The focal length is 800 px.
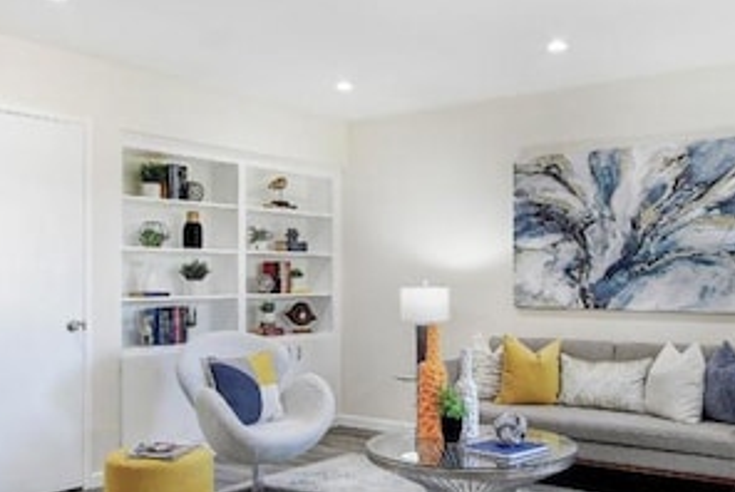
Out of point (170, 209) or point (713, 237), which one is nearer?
point (713, 237)

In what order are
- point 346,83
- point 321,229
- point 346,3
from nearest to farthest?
point 346,3 < point 346,83 < point 321,229

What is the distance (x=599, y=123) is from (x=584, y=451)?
228 centimetres

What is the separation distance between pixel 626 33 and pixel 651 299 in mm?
1739

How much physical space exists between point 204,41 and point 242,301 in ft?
6.78

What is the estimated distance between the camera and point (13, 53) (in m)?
4.73

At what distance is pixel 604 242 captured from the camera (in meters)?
5.33

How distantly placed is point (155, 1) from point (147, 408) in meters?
2.63

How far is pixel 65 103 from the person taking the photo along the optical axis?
4.98 meters

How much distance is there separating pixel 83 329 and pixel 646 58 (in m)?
3.81

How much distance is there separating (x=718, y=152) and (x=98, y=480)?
14.2 ft

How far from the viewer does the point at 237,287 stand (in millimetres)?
6071

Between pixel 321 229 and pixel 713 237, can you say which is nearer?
pixel 713 237

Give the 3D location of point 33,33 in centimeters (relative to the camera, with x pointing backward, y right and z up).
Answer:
(-467, -183, 117)

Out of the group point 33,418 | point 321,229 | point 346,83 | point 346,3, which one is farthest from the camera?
point 321,229

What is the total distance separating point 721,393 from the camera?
4261 millimetres

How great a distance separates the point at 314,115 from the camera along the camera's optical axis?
6.65 meters

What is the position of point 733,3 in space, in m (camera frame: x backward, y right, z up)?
(-3.84, 1.80, 1.19)

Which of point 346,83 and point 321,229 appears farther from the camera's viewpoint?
point 321,229

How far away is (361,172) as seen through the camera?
6.81 metres

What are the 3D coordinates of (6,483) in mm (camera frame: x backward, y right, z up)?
(-4629, -1991, -1323)

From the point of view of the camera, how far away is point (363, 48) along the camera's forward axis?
15.8ft

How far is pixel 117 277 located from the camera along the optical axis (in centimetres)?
520
